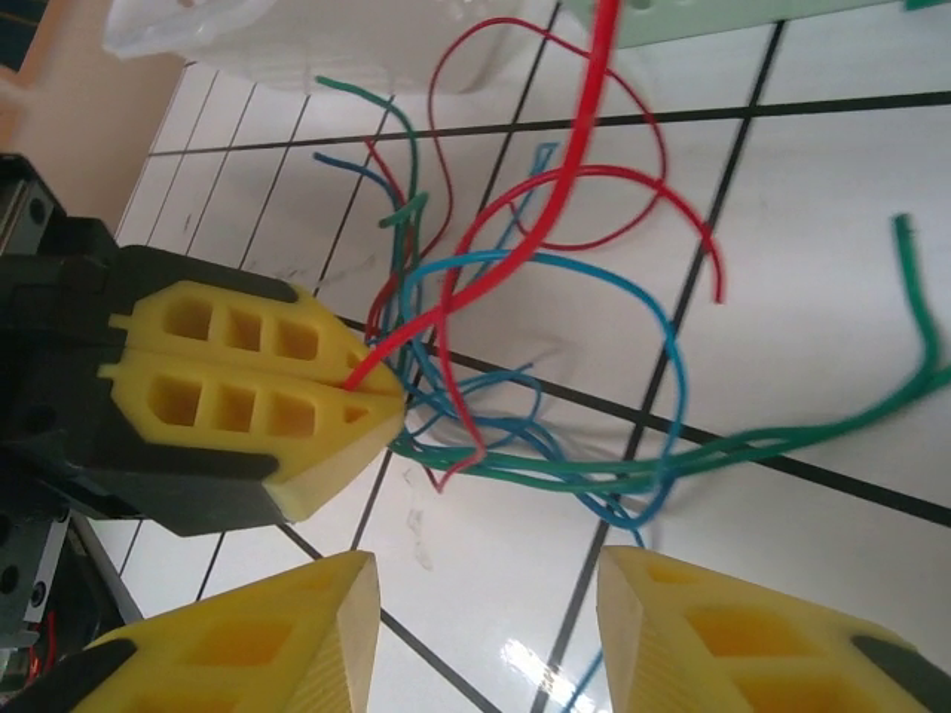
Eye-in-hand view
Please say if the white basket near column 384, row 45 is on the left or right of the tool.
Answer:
left
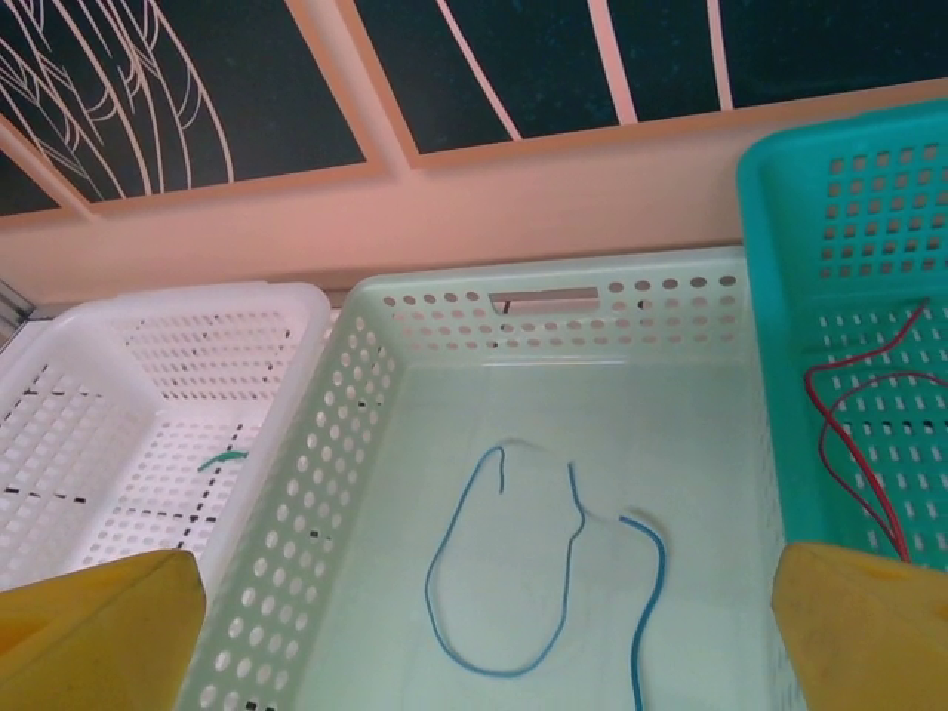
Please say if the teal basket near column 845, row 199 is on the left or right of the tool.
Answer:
right
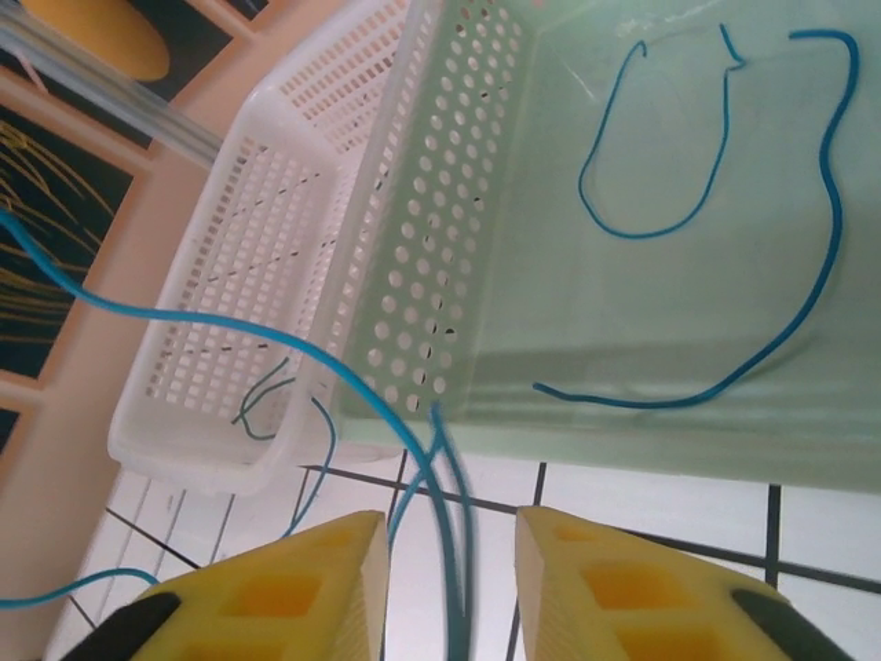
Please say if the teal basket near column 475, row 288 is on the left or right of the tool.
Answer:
right
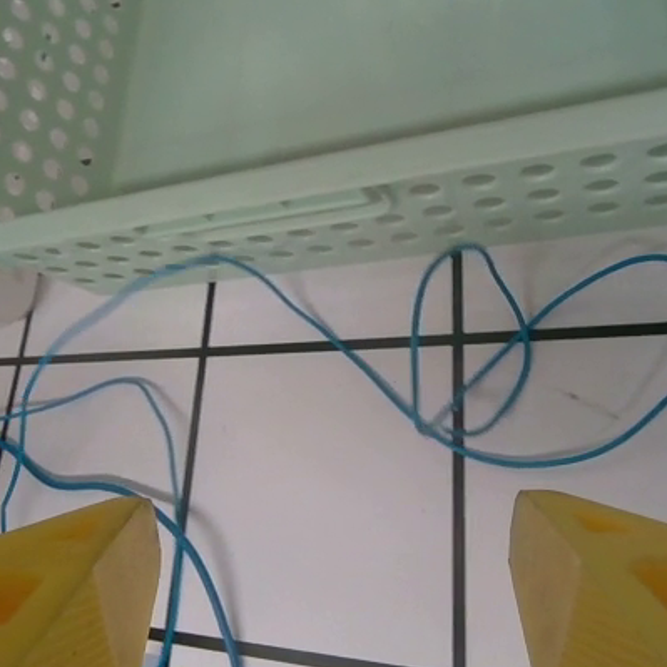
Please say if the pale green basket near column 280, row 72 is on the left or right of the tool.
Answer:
left
